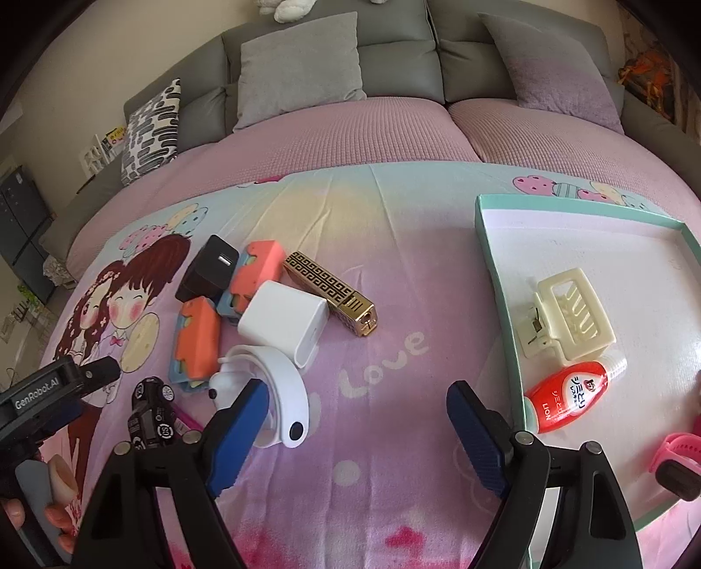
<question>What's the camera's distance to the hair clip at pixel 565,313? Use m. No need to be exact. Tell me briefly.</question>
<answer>0.12 m, roughly.</answer>
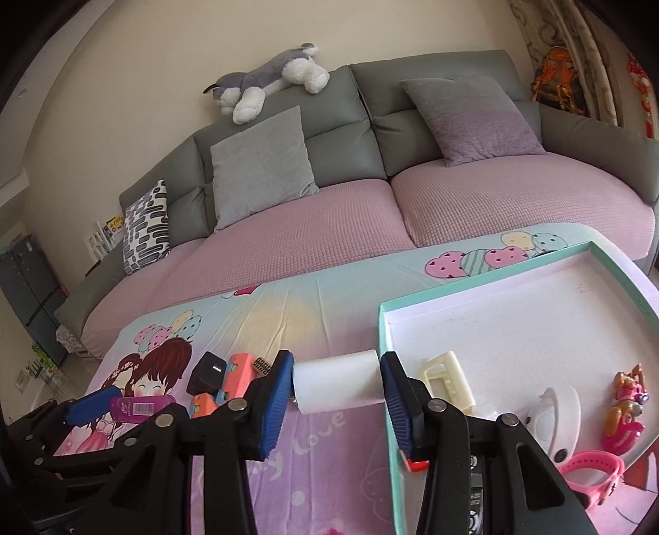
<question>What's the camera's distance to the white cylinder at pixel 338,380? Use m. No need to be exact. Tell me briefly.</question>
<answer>0.11 m, roughly.</answer>
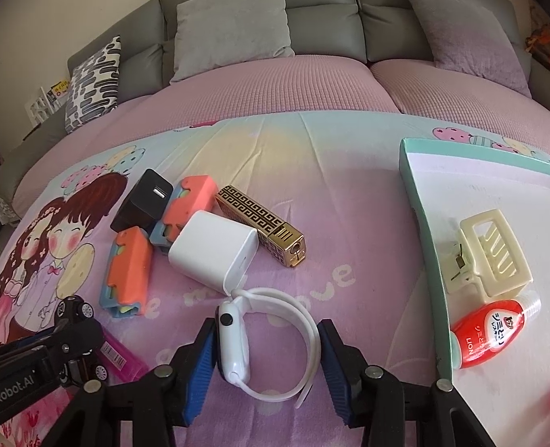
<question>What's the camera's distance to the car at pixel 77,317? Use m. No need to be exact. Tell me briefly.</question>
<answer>0.12 m, roughly.</answer>
